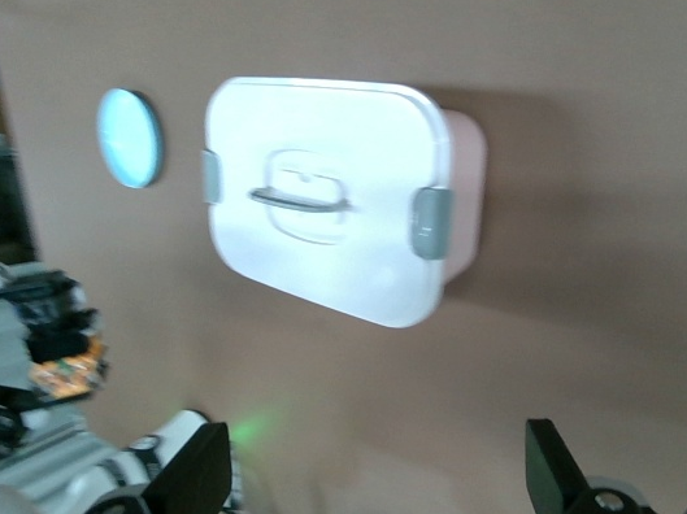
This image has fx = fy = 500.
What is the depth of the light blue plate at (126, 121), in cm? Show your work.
Physical size ≈ 18.5 cm
Opposite edges: (120, 88), (139, 186)
Size in the image = sqrt((139 - 120)^2 + (186 - 88)^2) = 100 px
Depth = focal length * physical size / size in the image = 500 * 18.5 / 100 = 92.5 cm
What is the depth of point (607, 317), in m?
0.539
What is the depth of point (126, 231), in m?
1.075
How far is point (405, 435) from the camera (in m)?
0.739
